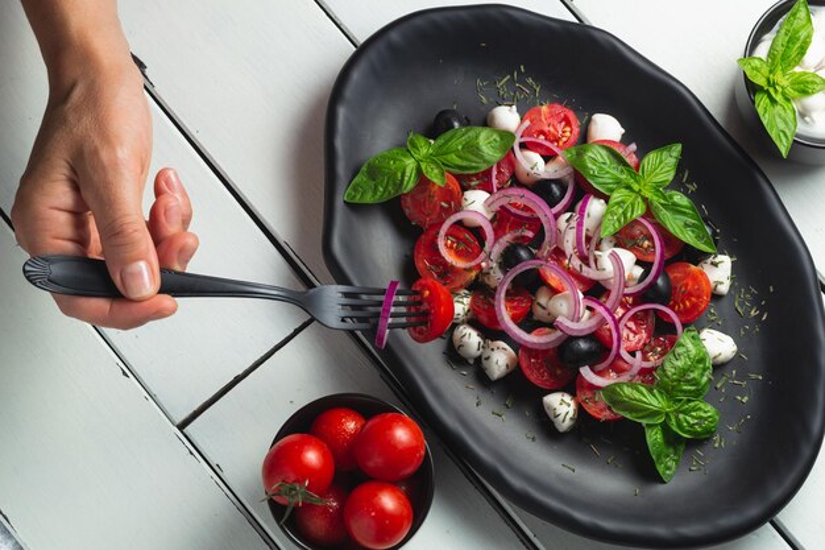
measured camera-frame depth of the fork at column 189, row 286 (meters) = 0.622
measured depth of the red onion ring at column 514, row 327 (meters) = 0.697
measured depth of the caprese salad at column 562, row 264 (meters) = 0.714
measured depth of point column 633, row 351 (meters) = 0.711
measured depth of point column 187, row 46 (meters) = 0.758
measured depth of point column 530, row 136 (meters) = 0.727
